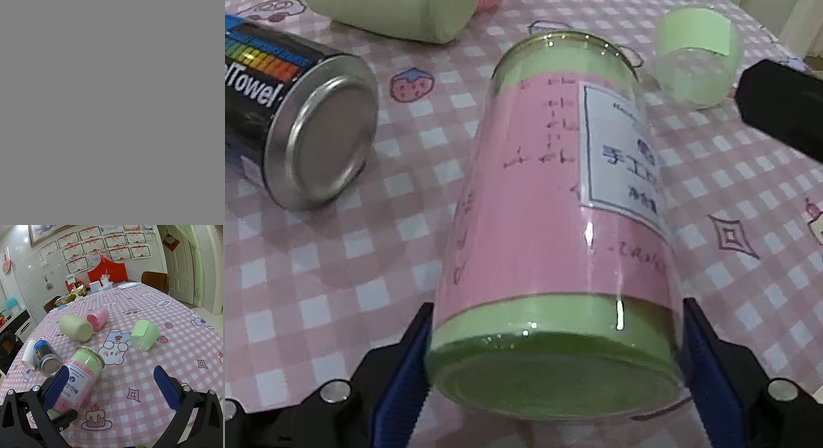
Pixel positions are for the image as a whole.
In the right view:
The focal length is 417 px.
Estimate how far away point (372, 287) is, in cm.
14.3
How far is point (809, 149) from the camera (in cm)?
8.0
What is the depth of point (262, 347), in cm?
11.6
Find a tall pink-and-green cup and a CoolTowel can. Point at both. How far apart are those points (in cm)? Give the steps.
Tall pink-and-green cup: at (561, 222), depth ~ 9.1 cm
CoolTowel can: at (271, 114), depth ~ 11.0 cm
Offset in the image plane ~ 9.9 cm
Depth offset = 11.0 - 9.1 = 1.9 cm
Distance = sqrt(offset in the image plane**2 + depth offset**2) = sqrt(9.9**2 + 1.9**2) = 10.1 cm
